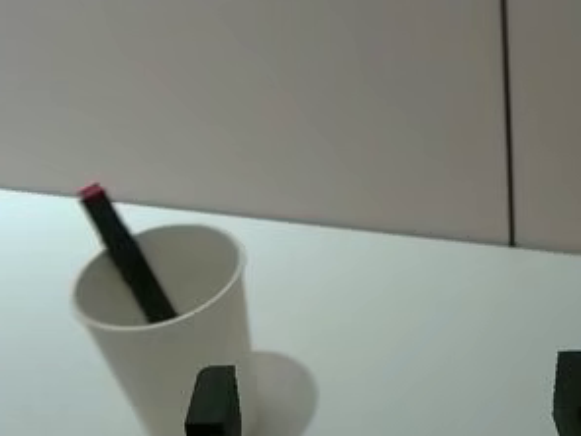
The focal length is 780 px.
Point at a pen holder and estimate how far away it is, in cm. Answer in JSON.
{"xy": [158, 360], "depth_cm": 37.3}
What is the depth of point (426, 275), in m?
0.553
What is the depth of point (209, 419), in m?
0.148
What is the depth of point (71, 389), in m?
0.498
